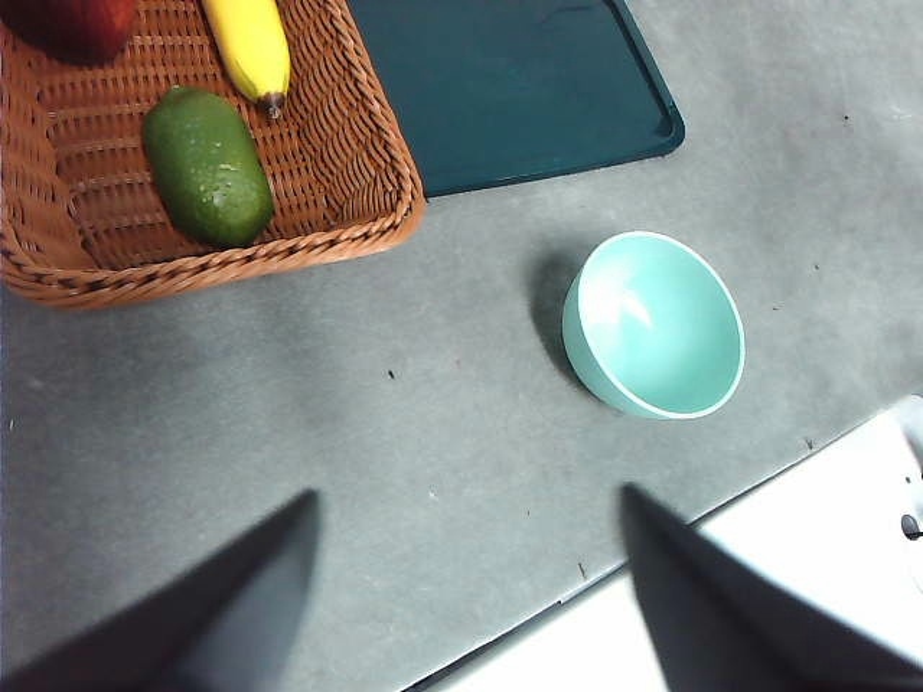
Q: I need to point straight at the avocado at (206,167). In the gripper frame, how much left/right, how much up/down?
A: To center the avocado at (206,167) on the tool axis, the gripper moves 12.3cm to the left and 4.2cm up.
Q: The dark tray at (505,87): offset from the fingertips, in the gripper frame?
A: The hand-frame displacement from the fingertips to the dark tray at (505,87) is 2.3cm to the right, 8.1cm up and 40.8cm forward.
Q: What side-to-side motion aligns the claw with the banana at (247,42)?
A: The lateral shift required before the jaws line up with the banana at (247,42) is 12.2cm to the left.
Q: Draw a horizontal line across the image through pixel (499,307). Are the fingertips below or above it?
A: In the image, the fingertips are below pixel (499,307).
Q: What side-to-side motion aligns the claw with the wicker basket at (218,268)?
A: The lateral shift required before the jaws line up with the wicker basket at (218,268) is 11.5cm to the left.
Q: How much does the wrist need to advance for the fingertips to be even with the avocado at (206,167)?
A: Projected onto the approach axis, the distance from the fingertips to the avocado at (206,167) comes to 20.8cm.
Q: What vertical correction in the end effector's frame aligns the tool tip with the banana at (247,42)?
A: In the gripper's frame, the vertical correction needed to align with the banana at (247,42) is 10.0cm up.
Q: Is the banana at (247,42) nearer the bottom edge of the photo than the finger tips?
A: No.
